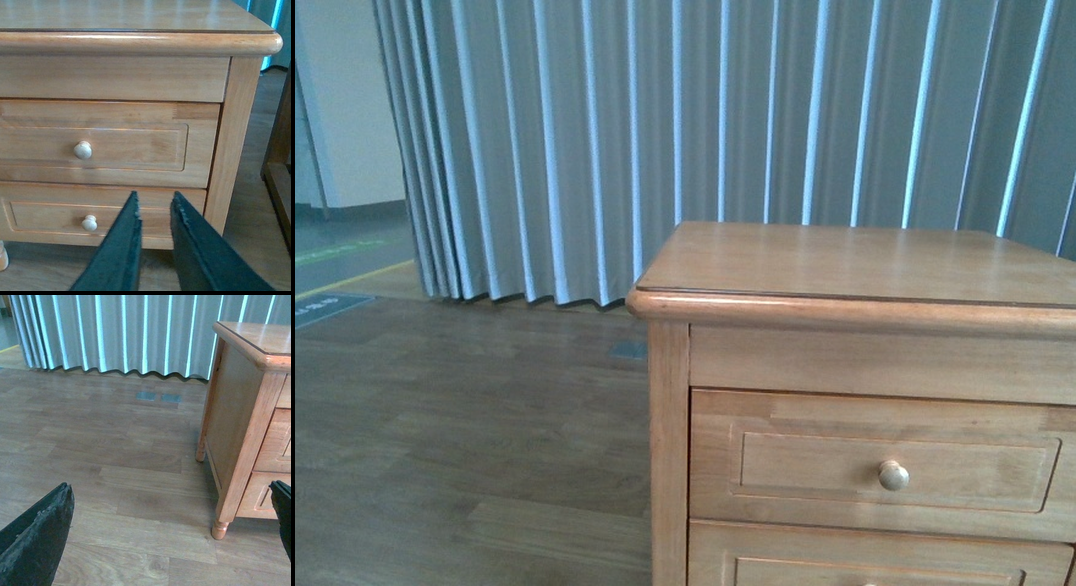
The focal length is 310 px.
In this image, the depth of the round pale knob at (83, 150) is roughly 430 millimeters.
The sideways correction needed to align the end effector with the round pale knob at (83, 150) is 64 millimeters to the left.
